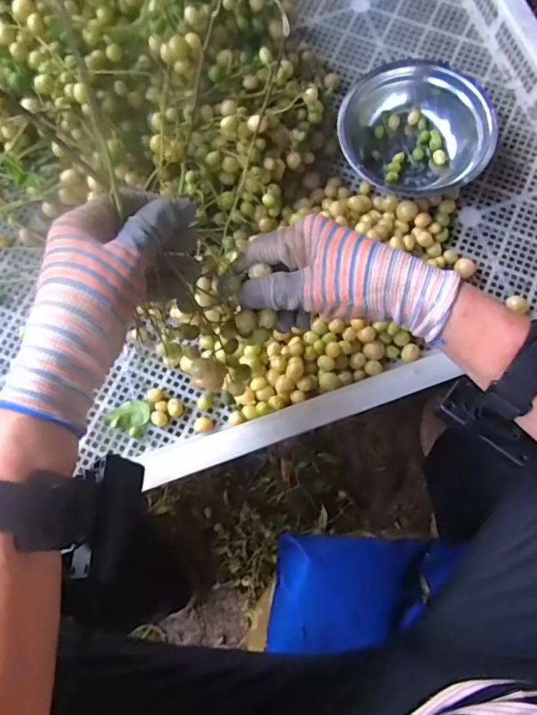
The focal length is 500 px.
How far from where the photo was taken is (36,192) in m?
0.457

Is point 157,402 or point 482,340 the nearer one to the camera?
point 482,340

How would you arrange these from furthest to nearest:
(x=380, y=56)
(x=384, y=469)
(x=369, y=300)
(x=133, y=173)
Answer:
(x=384, y=469)
(x=380, y=56)
(x=133, y=173)
(x=369, y=300)

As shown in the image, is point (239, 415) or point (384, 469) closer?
point (239, 415)

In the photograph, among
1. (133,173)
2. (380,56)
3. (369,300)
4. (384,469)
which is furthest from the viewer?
(384,469)

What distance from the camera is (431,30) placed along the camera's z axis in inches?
22.54

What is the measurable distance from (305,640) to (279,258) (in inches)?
14.52

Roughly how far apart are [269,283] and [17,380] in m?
0.169

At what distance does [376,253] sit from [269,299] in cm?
7.7

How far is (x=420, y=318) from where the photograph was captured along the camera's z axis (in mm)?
321

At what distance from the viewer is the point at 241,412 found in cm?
46.0

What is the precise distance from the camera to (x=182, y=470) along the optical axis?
421 mm

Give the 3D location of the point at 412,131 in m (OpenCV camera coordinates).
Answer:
(0.156, -0.244, 0.543)

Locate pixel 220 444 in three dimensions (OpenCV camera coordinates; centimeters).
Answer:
(-4.1, 7.6, 43.5)

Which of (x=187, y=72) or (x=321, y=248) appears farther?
(x=187, y=72)

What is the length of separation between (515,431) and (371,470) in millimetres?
411

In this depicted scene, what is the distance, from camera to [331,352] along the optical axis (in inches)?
17.91

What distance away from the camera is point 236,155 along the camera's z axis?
0.455 meters

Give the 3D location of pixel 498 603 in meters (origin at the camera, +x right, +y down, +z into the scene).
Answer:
(0.181, 0.194, 0.396)

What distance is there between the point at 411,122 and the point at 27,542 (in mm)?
528

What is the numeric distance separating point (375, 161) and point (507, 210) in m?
0.146

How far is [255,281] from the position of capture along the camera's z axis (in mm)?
347

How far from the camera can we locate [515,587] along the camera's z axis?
0.391 m
